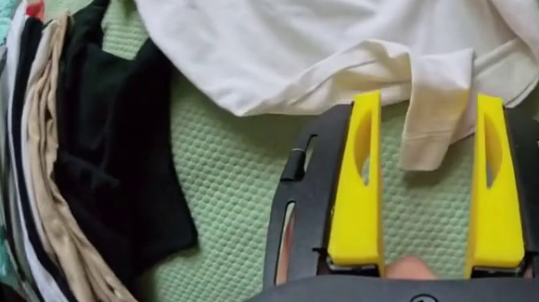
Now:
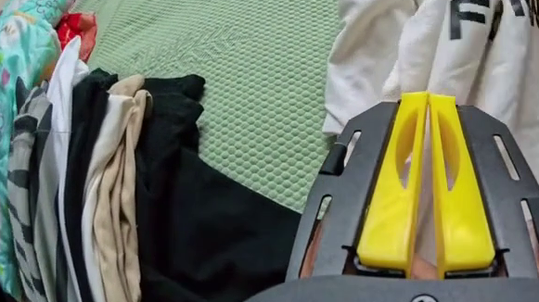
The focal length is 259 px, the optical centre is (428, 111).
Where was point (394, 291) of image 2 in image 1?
on the gripper
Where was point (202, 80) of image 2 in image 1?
out of view
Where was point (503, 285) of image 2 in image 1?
on the gripper
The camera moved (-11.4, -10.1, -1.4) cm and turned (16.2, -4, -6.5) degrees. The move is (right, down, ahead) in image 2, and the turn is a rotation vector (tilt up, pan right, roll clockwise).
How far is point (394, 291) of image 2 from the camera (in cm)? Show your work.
Same point in image 1: it moves with the camera, so can't triangulate
Depth ≈ 5.0 cm
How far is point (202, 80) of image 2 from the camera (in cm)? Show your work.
Same point in image 1: out of view, so can't triangulate
Depth ≈ 20.7 cm
